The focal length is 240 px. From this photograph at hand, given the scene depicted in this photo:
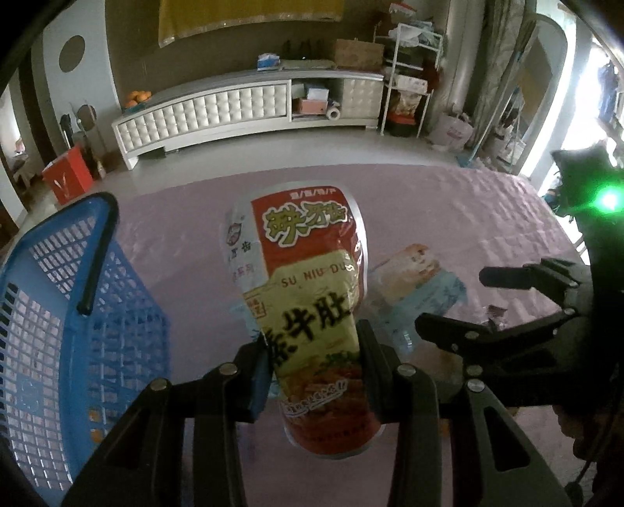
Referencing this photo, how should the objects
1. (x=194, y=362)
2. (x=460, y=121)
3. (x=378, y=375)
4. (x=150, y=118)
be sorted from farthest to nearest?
1. (x=460, y=121)
2. (x=150, y=118)
3. (x=194, y=362)
4. (x=378, y=375)

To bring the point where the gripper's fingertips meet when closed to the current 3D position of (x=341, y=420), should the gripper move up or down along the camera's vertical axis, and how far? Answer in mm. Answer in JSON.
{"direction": "down", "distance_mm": 37}

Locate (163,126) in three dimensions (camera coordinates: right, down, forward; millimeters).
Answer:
(-881, -780, 1012)

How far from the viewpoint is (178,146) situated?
3.768 feet

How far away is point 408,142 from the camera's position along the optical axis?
1334mm

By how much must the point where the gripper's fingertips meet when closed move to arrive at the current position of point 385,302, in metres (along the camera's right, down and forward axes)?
(0.052, -0.004, 0.038)

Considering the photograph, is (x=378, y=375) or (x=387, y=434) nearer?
(x=378, y=375)

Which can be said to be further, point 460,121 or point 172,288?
point 460,121

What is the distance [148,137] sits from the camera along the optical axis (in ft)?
3.380

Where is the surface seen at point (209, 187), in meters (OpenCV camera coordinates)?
(-0.144, -0.101, 0.293)

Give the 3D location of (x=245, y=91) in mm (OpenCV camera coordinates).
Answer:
(-380, -915, 1018)

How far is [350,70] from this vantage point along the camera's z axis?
103.6cm

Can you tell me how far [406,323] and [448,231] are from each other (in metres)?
0.166

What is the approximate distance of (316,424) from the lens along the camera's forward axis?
3.54 inches

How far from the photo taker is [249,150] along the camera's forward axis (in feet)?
3.865

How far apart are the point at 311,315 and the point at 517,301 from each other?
10.45 inches

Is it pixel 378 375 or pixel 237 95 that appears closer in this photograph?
pixel 378 375

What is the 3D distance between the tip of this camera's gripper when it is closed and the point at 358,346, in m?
0.039

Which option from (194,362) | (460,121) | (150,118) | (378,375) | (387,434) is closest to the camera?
(378,375)

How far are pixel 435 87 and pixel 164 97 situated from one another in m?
1.617

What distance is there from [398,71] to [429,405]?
5.173 ft

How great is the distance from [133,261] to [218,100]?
4.026ft

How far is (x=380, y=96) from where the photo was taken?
3.889 feet

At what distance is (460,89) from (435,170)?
1440mm

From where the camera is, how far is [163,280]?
206 millimetres

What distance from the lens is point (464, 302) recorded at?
205 mm

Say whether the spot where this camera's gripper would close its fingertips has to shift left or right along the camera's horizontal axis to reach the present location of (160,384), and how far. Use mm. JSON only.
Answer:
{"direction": "left", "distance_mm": 54}
